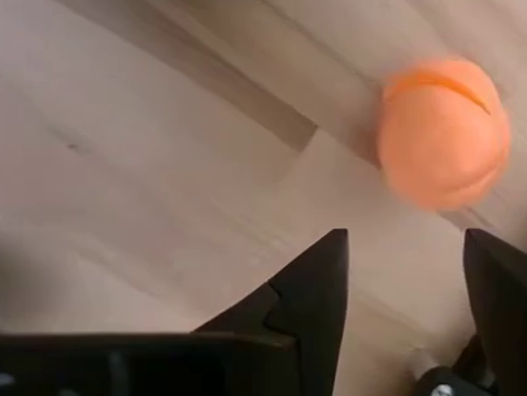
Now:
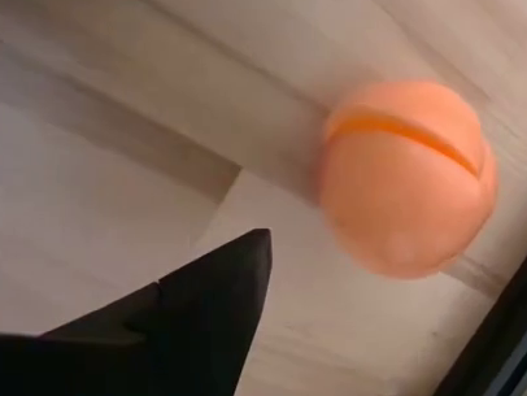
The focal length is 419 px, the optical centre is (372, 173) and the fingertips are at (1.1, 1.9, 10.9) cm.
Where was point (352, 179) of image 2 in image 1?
[403, 118]
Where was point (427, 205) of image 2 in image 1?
[459, 136]
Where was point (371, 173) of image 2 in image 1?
[418, 112]
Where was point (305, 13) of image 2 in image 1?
[369, 17]
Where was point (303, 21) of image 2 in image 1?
[366, 22]
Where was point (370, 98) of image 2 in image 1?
[418, 64]
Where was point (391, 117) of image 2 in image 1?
[435, 75]
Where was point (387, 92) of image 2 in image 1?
[430, 64]
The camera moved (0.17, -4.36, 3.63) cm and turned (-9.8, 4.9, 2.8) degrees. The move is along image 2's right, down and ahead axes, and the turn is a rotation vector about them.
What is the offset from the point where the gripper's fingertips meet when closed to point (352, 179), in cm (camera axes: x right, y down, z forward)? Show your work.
Match in image 1: (403, 118)
Lens distortion: small
Without the rotation = (403, 118) rotated by (9.8, -4.9, -2.8) degrees = (363, 42)
Disparity in y = 42 - 179 = -137 px
Pixels from centre = 42 - 173 = -131 px
Depth = (focal length * move down - pixels from centre * move ahead) / disparity = (419 * (-4.36) - (-131) * 3.63) / (-137) = (-1826.84 - (-475.53)) / (-137) = -1351.31 / (-137) = 9.9 cm
Right of the camera = (x - centre x) * depth / focal length = (352 - 372) * 9.9 / 419 = -0.5 cm
Down from the camera = (y - centre y) * depth / focal length = (179 - 173) * 9.9 / 419 = 0.1 cm
From the fingertips = (right, down, depth) - fingertips = (-0.5, 0.1, 9.9) - (1.1, 1.9, 10.9) = (-1.6, -1.8, -1.0) cm
Between the fingers? no
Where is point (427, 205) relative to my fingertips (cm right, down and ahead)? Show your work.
Match in image 1: (459, 136)
Lens distortion: small
Without the rotation = (459, 136) rotated by (9.8, -4.9, -2.8) degrees = (421, 60)
Disparity in y = 60 - 205 = -145 px
Pixels from centre = 60 - 173 = -113 px
Depth = (focal length * move down - pixels from centre * move ahead) / disparity = (419 * (-4.36) - (-113) * 3.63) / (-145) = (-1826.84 - (-410.19)) / (-145) = -1416.65 / (-145) = 9.8 cm
Right of the camera = (x - centre x) * depth / focal length = (427 - 372) * 9.8 / 419 = 1.3 cm
Down from the camera = (y - centre y) * depth / focal length = (205 - 173) * 9.8 / 419 = 0.7 cm
From the fingertips = (right, down, depth) - fingertips = (1.3, 0.7, 9.8) - (1.1, 1.9, 10.9) = (0.2, -1.2, -1.1) cm
Between the fingers? maybe
